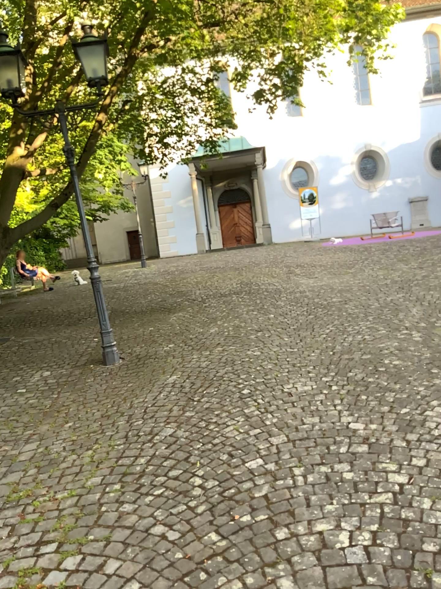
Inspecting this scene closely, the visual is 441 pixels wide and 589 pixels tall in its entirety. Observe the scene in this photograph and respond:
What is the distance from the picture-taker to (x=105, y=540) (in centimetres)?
219

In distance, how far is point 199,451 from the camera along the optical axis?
2928 mm

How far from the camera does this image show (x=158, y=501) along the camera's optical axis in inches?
95.9

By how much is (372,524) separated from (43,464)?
2.08 metres

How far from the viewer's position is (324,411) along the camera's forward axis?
3188 millimetres

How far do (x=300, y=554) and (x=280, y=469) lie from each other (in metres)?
0.66

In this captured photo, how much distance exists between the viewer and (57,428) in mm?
3752

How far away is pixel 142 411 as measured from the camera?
3.80m

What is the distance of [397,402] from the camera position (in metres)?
3.13

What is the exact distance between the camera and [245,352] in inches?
197

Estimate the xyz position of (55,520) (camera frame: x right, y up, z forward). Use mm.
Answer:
(-822, -1159, 2430)

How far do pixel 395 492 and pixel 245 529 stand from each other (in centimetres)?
69

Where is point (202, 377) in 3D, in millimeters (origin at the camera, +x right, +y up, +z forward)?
(-158, -812, 4426)

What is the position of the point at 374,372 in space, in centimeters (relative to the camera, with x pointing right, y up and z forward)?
(120, -66, 377)

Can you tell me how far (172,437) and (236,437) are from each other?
452mm

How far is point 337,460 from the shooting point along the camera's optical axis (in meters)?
2.53
